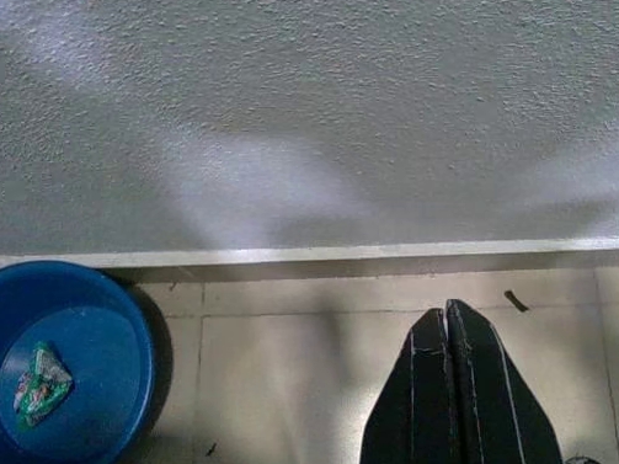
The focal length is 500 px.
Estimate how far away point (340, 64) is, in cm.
28.6
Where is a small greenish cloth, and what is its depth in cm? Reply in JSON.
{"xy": [43, 388], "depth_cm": 64.5}
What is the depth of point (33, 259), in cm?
64.6
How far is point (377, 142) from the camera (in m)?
0.380
